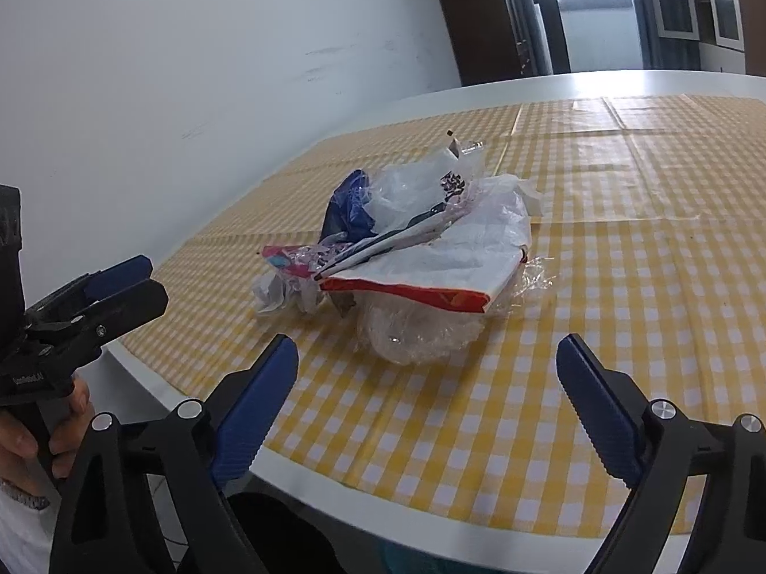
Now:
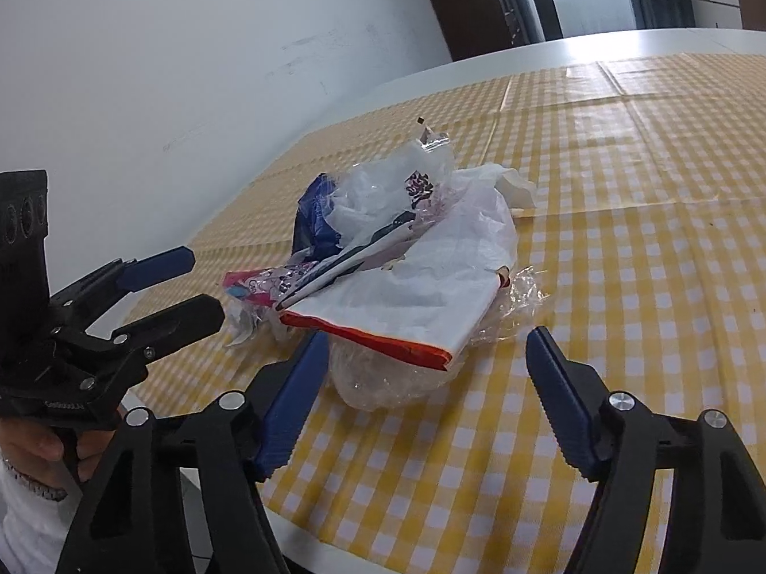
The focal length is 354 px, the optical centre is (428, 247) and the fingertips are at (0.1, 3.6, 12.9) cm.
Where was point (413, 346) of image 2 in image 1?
[457, 294]
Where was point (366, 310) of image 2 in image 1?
[409, 274]
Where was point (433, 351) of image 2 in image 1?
[475, 294]
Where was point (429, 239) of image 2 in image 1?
[461, 224]
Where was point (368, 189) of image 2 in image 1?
[400, 186]
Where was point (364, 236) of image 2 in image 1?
[398, 223]
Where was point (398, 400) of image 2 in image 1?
[427, 356]
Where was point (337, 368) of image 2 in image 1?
[378, 325]
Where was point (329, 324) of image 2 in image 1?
[376, 284]
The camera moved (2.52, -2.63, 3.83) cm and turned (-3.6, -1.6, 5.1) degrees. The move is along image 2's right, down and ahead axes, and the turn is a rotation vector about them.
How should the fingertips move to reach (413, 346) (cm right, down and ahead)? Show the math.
In image 1: (457, 294)
Lens distortion: small
Corrected for the turn = (457, 294) rotated by (3.6, 1.6, -5.1) degrees = (470, 268)
Disparity in y = 268 - 346 = -78 px
Pixels from centre = 268 - 247 = 21 px
Depth = (focal length × move down - pixels from centre × move ahead) / disparity = (354 × (-2.63) - 21 × 3.83) / (-78) = (-931.02 - 80.43) / (-78) = -1011.45 / (-78) = 13.0 cm
Right of the camera = (x - centre x) × depth / focal length = (413 - 428) × 13.0 / 354 = -0.6 cm
Down from the camera = (y - centre y) × depth / focal length = (346 - 247) × 13.0 / 354 = 3.6 cm
Offset = (right, down, depth) - fingertips = (-0.6, 3.6, 13.0) - (0.1, 3.6, 12.9) = (-0.7, 0.0, 0.1) cm
Is that point where the fingertips would close? yes
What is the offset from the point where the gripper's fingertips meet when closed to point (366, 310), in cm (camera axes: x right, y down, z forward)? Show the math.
In image 1: (409, 274)
Lens distortion: small
Corrected for the turn = (409, 274) rotated by (3.6, 1.6, -5.1) degrees = (420, 253)
Disparity in y = 253 - 310 = -57 px
Pixels from centre = 253 - 247 = 6 px
Depth = (focal length × move down - pixels from centre × move ahead) / disparity = (354 × (-2.63) - 6 × 3.83) / (-57) = (-931.02 - 22.98) / (-57) = -954 / (-57) = 16.7 cm
Right of the camera = (x - centre x) × depth / focal length = (366 - 428) × 16.7 / 354 = -2.9 cm
Down from the camera = (y - centre y) × depth / focal length = (310 - 247) × 16.7 / 354 = 3.0 cm
Offset = (right, down, depth) - fingertips = (-2.9, 3.0, 16.7) - (0.1, 3.6, 12.9) = (-3.0, -0.6, 3.8) cm
Is that point where the fingertips would close? no
